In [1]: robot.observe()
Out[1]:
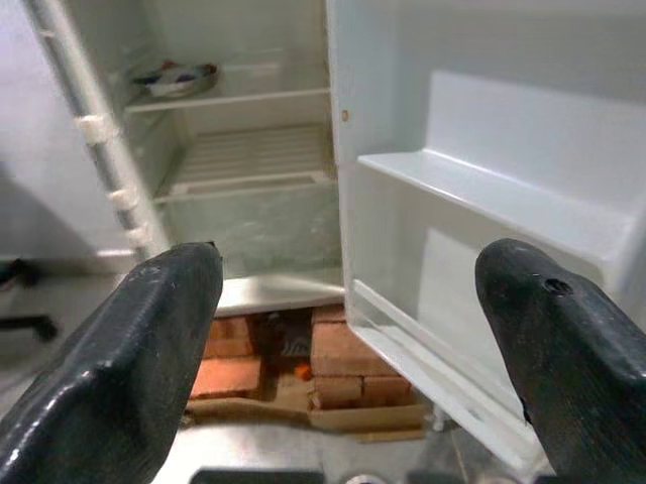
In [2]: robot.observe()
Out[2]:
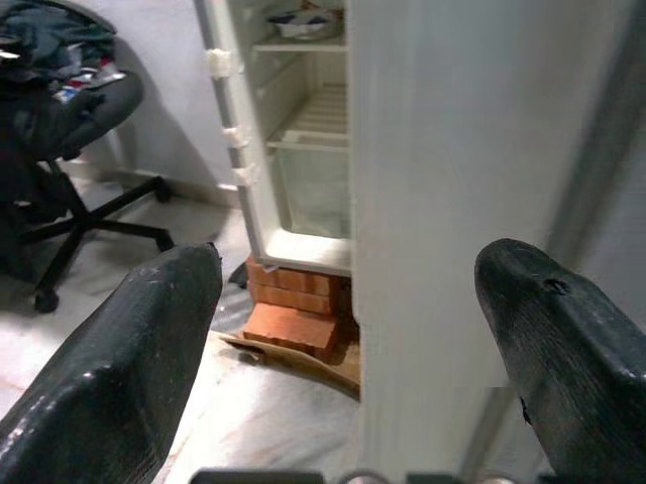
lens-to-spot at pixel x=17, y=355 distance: 99.7 cm.
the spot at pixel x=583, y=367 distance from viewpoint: 6.3 cm.
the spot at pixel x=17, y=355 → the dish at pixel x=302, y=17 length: 102.4 cm.
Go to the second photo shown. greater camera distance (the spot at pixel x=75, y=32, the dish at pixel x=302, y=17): The spot at pixel x=75, y=32.
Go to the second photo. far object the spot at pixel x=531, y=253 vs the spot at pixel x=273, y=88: The spot at pixel x=273, y=88.
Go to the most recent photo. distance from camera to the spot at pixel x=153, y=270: 7.5 cm.
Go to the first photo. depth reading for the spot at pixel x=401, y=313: 61.1 cm.
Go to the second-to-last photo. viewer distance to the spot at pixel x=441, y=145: 48.4 cm.
